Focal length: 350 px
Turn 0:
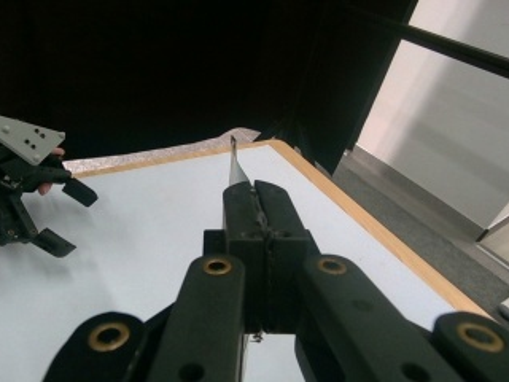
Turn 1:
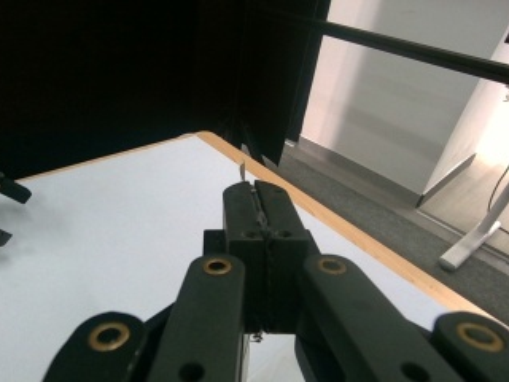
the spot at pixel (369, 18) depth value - 63.8 inches
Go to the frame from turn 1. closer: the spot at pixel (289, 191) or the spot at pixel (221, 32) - the spot at pixel (289, 191)
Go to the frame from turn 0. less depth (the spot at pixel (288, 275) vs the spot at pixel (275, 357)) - the spot at pixel (288, 275)
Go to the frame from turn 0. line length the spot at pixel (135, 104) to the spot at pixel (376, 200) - 47.7 inches
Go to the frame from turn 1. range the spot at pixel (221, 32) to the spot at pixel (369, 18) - 27.4 inches
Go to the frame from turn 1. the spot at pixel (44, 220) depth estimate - 18.4 inches
